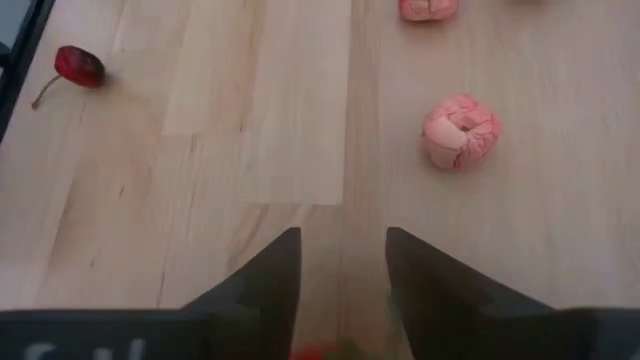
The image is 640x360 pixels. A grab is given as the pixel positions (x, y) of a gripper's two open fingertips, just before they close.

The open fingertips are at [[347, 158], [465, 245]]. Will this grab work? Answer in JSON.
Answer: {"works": false, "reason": "misses"}

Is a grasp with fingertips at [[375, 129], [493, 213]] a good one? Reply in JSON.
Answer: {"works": false, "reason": "slips"}

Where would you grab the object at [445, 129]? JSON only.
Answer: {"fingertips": [[397, 120], [519, 164]]}

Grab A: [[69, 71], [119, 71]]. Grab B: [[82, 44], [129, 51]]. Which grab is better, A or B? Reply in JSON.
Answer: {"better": "A", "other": "slips"}

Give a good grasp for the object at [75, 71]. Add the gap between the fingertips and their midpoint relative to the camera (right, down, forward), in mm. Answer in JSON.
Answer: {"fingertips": [[81, 105], [101, 48]], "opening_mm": 37, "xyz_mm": [-125, -58, 178]}

